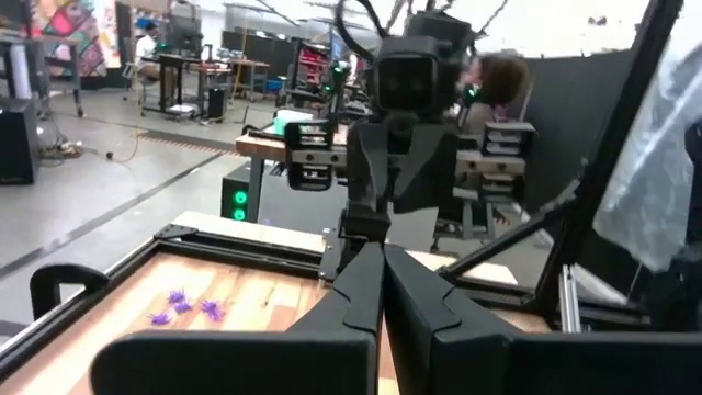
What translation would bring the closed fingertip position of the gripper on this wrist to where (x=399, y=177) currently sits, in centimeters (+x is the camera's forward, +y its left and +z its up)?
(11.8, -2.0, 3.4)

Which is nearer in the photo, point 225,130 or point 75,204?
point 75,204

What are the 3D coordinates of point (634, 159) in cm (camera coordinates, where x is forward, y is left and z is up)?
(225.4, -180.5, 26.1)

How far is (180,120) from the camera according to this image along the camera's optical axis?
211.61 inches

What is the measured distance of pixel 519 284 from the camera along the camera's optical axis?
709 millimetres

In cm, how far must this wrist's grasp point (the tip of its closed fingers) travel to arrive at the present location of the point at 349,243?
53.8

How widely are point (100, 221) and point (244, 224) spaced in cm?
217.9

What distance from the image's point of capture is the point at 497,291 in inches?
27.09

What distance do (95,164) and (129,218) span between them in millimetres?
1296

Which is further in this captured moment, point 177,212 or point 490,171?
point 177,212

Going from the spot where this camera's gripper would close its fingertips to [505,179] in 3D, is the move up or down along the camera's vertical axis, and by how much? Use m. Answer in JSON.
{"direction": "up", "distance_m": 0.034}

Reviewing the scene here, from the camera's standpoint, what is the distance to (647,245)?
2.058 m

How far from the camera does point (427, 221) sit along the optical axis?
160.3cm

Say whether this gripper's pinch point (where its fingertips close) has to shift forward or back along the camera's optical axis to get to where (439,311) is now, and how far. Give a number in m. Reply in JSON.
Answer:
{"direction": "back", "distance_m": 0.045}

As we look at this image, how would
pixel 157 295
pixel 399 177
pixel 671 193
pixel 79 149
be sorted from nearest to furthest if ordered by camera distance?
pixel 399 177
pixel 157 295
pixel 671 193
pixel 79 149

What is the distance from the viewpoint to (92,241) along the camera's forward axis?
216.1cm

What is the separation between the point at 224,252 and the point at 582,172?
2.084ft

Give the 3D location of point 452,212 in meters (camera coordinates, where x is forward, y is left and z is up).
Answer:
(1.858, -0.519, -0.062)

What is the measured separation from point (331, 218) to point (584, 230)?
1.079 metres

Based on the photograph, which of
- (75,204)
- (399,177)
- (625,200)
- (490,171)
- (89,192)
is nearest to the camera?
(399,177)

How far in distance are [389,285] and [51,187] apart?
11.770 feet

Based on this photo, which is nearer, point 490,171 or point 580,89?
point 490,171

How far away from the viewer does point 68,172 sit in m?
3.057

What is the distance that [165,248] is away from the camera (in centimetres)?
65.2

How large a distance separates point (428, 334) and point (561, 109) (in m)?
3.716

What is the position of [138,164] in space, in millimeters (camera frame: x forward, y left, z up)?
(3509, 2133, 361)

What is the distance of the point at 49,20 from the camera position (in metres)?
4.634
